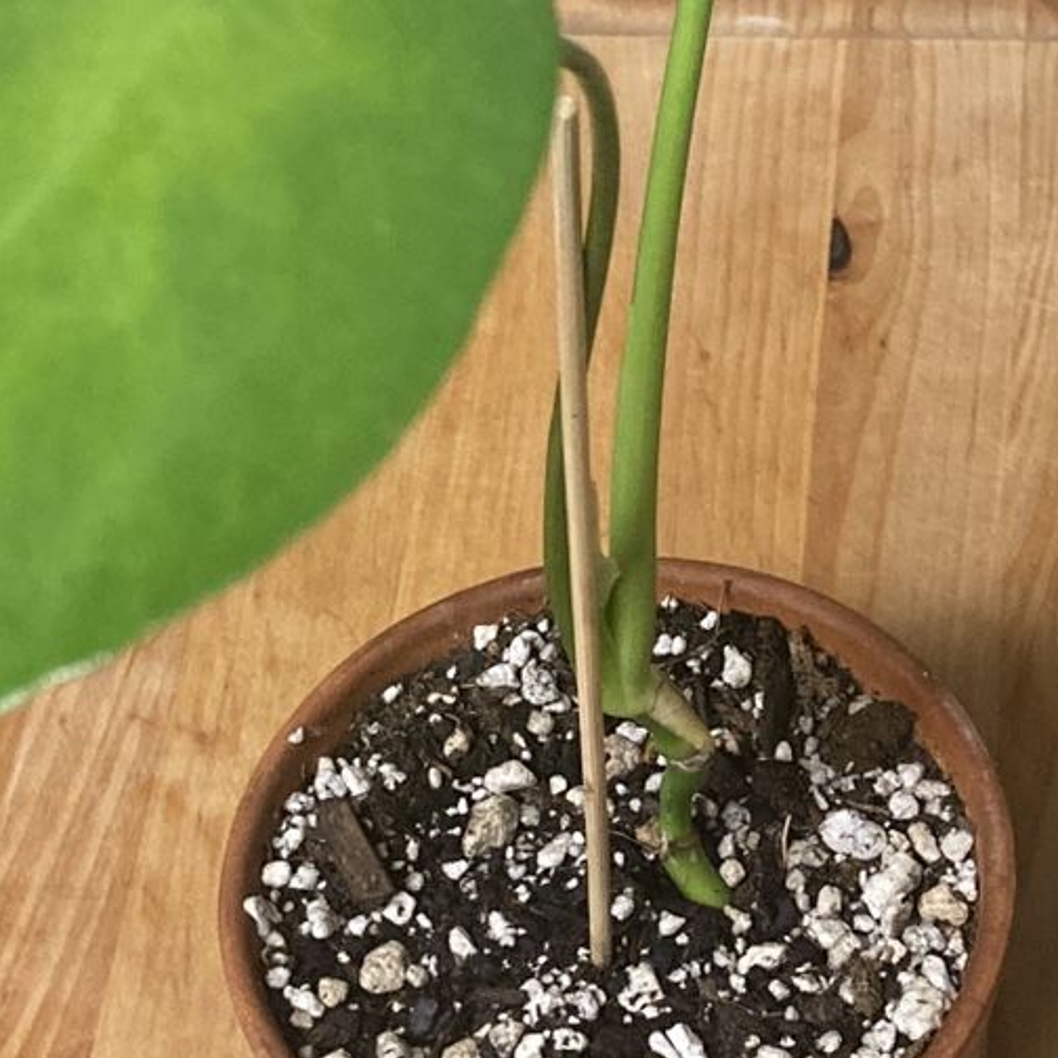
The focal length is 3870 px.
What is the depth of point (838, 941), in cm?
57.6
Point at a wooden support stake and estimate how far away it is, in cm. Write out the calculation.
Pixel: (578, 513)
Edges: (563, 95), (603, 972)
Size in pixels = √((603 - 563)² + (972 - 95)²) = 878 px
Physical size ≈ 11.5 cm
Distance = focal length · physical size / size in pixels = 3870 · 11.5 / 878 = 50.7 cm
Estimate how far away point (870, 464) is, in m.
0.740
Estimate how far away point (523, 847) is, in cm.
59.1
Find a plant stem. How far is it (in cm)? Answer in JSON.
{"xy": [656, 341], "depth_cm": 50.9}
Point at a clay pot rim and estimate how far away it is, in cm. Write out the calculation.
Pixel: (519, 603)
Edges: (219, 964), (1010, 836)
Size in pixels = √((1010 - 219)² + (964 - 836)²) = 801 px
Physical size ≈ 12.1 cm
Distance = focal length · physical size / size in pixels = 3870 · 12.1 / 801 = 58.5 cm
